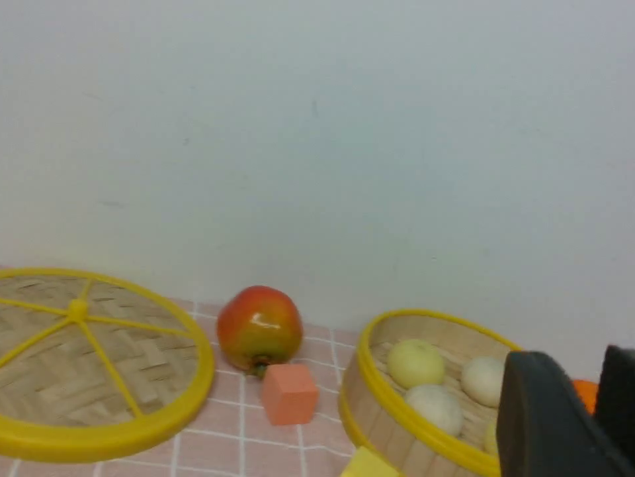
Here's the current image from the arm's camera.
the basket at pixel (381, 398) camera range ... 0.47 m
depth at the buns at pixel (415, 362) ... 0.54 m
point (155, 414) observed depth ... 0.43 m
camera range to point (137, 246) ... 0.58 m
